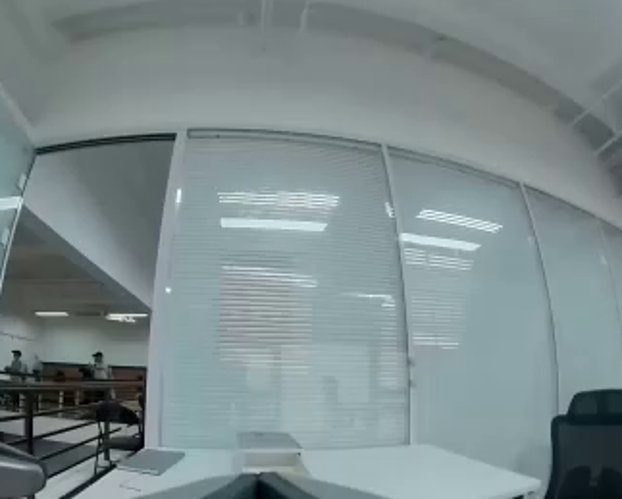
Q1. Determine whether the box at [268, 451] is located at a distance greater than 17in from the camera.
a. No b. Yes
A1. b

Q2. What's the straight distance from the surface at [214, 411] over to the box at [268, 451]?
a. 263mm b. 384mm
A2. b

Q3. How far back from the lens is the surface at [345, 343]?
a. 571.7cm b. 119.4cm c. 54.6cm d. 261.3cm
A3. b

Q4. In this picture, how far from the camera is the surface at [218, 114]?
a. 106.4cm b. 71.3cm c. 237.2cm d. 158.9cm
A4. d

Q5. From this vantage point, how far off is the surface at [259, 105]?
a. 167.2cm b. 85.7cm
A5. a

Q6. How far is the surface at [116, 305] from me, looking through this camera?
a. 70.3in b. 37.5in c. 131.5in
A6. c

